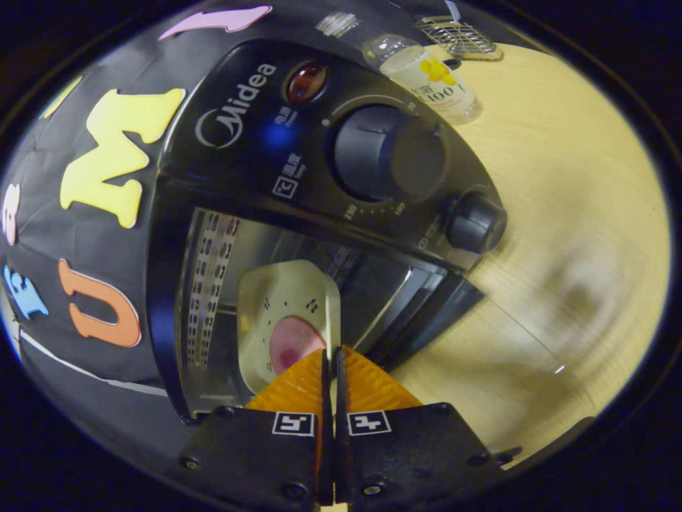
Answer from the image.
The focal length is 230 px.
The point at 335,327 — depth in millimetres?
132 mm.
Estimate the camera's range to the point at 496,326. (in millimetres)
138 mm.
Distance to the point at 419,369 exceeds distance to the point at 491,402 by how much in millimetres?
70 mm.
